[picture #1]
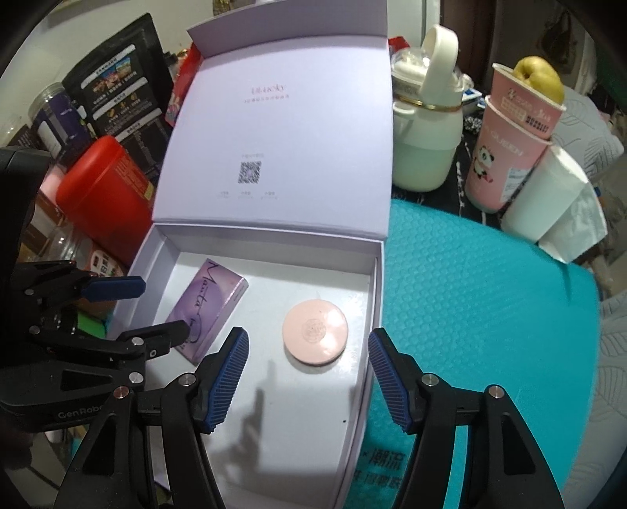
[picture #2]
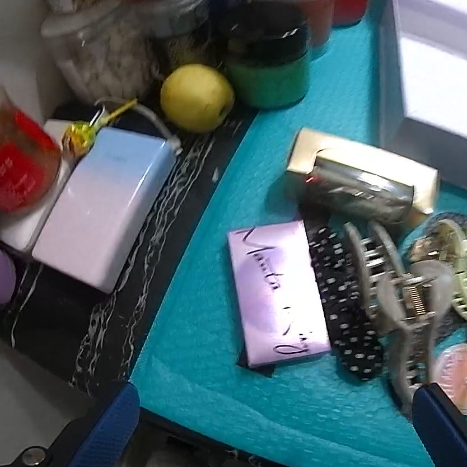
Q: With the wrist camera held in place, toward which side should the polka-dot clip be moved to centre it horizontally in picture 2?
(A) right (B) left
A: B
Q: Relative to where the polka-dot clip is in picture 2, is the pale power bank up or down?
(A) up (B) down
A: A
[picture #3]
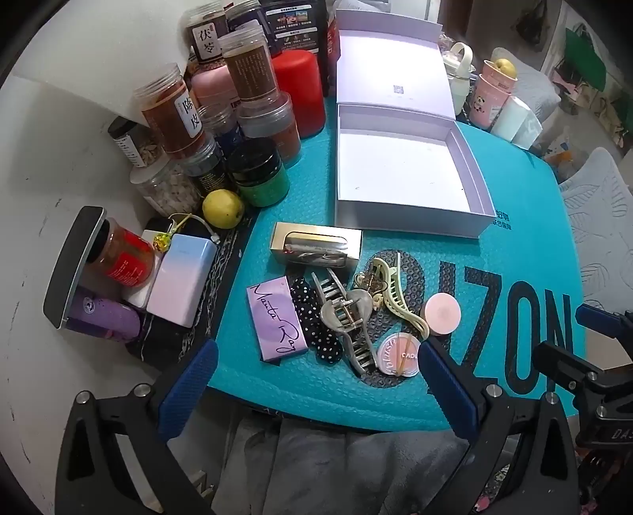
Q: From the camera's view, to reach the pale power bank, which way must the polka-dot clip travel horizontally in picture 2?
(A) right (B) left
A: B
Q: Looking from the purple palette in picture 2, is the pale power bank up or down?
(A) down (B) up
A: B
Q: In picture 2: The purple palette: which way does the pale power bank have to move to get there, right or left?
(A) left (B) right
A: B
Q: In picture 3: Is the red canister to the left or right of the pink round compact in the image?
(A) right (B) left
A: B
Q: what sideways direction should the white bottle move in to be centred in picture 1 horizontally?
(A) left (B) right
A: A
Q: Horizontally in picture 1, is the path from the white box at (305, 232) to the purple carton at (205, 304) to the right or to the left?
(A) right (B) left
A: B
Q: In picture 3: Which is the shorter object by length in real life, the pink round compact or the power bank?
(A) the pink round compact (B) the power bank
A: A
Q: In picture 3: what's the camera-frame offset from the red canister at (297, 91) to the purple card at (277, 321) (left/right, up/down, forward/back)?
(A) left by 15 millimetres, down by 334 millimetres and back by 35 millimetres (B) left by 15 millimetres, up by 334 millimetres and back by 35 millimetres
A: A
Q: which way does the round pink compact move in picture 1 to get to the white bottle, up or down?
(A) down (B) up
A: B
